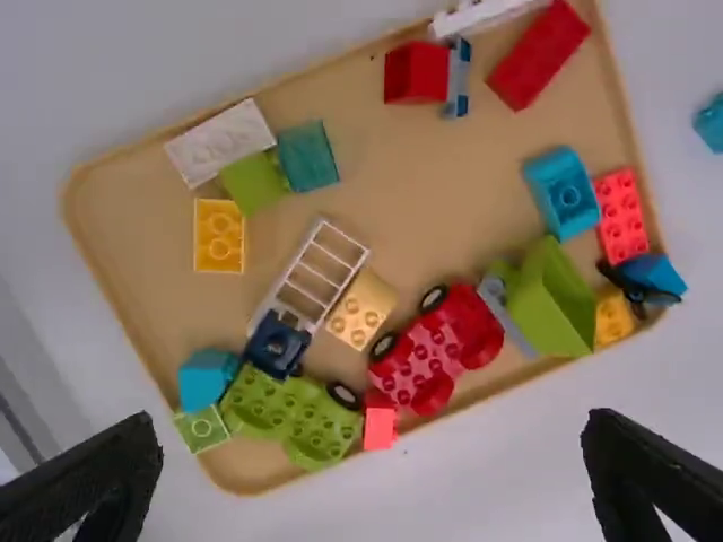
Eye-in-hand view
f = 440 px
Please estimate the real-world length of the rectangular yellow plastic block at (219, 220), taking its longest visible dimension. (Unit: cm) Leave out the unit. 4.7
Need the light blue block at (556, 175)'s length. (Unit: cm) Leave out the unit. 6.1
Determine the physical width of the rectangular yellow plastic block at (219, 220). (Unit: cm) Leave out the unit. 3.2
